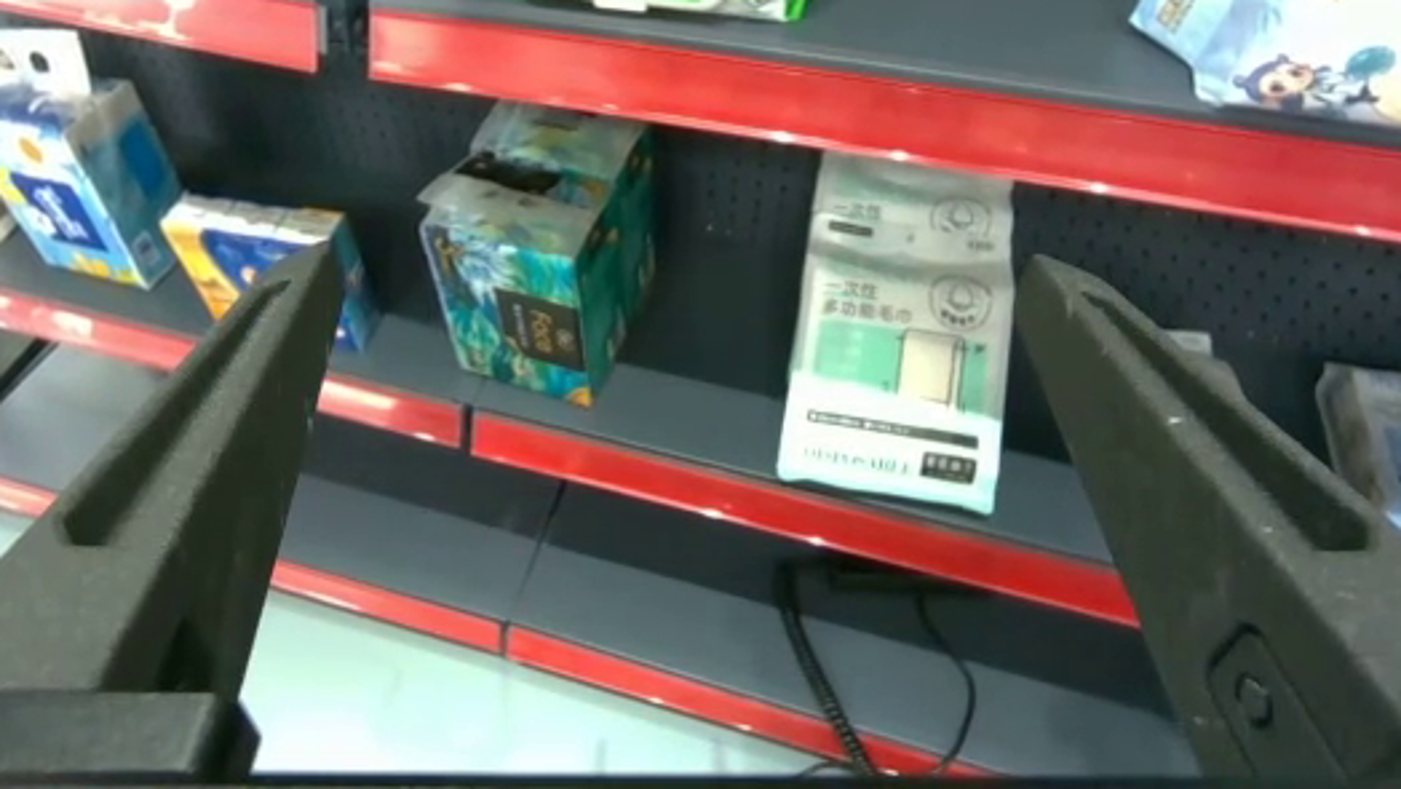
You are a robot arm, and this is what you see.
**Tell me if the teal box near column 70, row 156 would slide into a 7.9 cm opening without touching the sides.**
no

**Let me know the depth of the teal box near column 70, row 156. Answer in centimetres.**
roughly 74.3 cm

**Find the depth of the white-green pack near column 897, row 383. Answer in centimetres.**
roughly 70.8 cm

